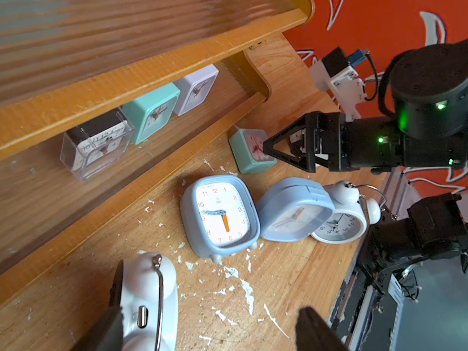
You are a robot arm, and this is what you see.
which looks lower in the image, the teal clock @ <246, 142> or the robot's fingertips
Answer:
In the image, the robot's fingertips appear lower than the teal clock @ <246, 142>.
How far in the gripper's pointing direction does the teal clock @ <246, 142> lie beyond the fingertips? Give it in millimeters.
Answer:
Still 324 mm.
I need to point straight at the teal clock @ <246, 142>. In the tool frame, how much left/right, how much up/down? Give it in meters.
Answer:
It's 0.062 m right and 0.067 m down in the gripper's frame.
